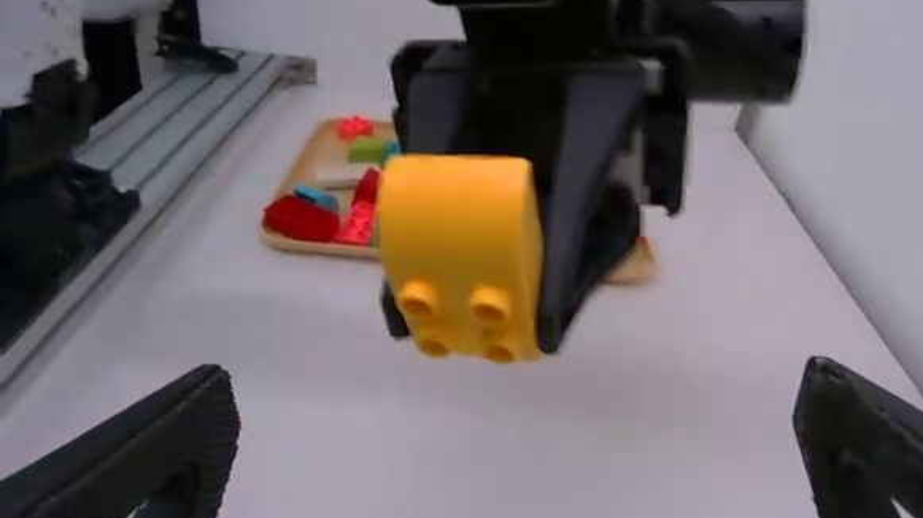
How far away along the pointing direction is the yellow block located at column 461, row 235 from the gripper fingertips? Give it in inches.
1.5
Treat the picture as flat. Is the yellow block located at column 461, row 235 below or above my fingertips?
above
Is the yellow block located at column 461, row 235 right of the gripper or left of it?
left
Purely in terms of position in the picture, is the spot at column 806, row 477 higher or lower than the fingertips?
lower
